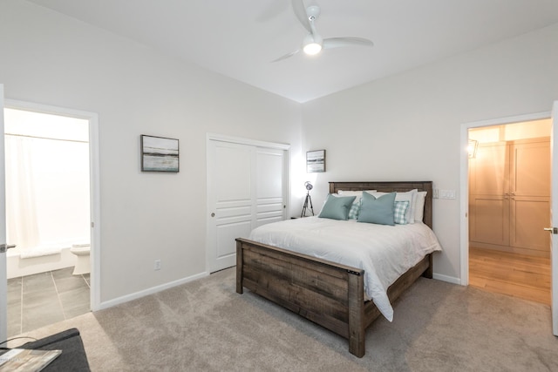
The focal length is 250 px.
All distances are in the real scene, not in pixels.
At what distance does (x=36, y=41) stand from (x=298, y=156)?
377cm

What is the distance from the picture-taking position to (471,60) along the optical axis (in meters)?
3.05

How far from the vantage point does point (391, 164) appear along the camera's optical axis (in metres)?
3.76

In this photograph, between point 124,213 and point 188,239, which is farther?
point 188,239

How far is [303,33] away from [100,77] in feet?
7.09

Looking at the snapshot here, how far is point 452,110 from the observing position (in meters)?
3.21

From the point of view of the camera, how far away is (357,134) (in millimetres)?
4152

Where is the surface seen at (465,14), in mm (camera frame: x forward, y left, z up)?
(2365, -1742, 1607)

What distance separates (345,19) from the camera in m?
2.44

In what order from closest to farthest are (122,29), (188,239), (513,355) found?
(513,355)
(122,29)
(188,239)

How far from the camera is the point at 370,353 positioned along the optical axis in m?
1.92

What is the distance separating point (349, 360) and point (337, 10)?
2.91m

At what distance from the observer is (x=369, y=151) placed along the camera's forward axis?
4008 mm

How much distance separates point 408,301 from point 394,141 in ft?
7.14

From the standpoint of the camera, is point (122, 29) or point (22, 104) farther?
point (122, 29)

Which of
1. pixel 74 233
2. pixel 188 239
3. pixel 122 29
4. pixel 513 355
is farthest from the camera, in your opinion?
pixel 74 233

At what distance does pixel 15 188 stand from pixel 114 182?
2219 mm

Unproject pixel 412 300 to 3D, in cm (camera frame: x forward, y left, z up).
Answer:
(273, -145, -124)

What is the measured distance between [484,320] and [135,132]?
4.00 m

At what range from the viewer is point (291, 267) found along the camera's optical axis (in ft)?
7.86

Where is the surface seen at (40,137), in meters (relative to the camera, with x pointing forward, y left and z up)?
(3.86, 3.64, 0.75)

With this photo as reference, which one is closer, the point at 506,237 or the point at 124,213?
the point at 124,213

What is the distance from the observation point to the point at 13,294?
2.93 metres
